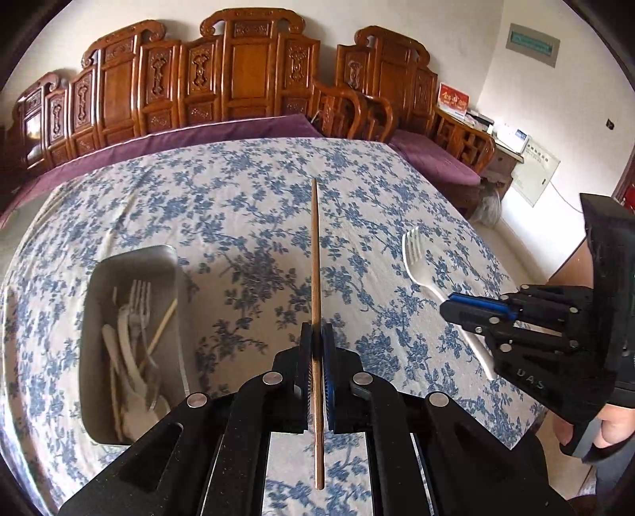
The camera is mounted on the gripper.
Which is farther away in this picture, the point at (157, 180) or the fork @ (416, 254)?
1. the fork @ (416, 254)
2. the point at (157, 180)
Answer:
2
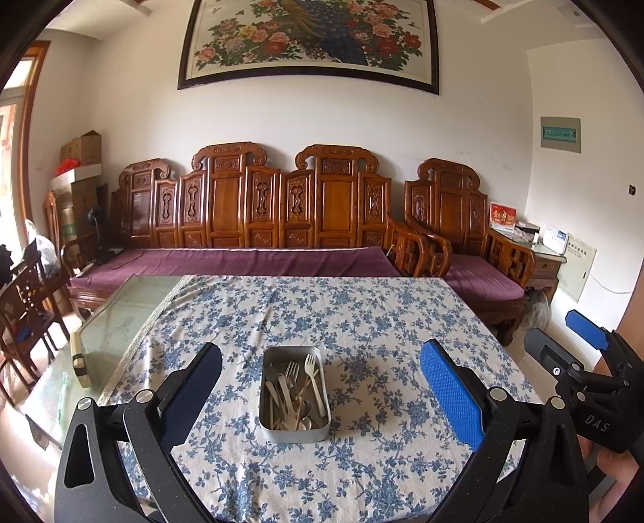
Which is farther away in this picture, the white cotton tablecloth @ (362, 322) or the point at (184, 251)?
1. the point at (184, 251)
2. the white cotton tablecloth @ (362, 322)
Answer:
1
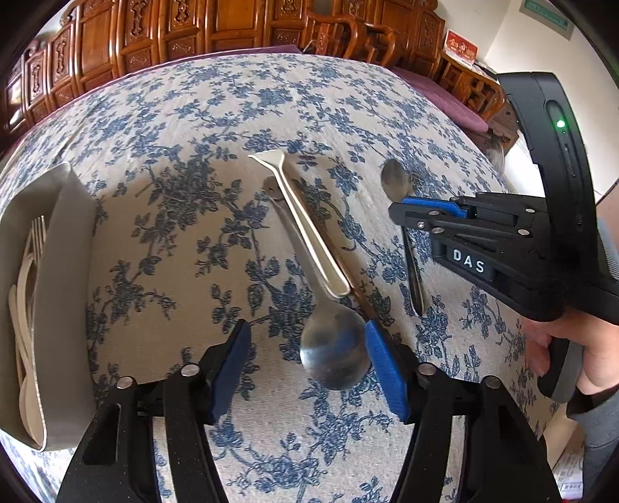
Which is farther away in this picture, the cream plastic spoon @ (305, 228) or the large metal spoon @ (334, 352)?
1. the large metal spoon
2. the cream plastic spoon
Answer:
2
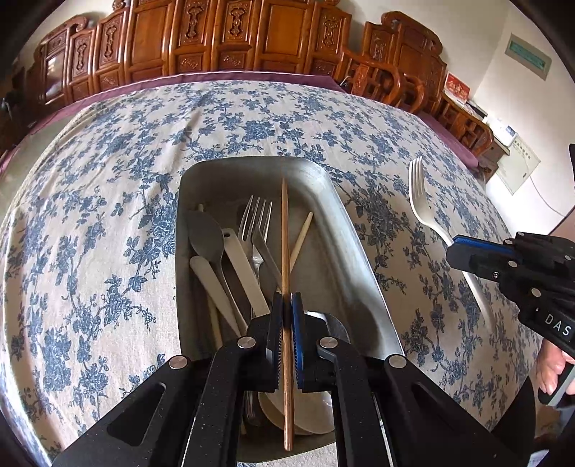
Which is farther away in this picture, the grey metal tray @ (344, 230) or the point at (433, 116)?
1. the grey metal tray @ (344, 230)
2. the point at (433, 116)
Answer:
2
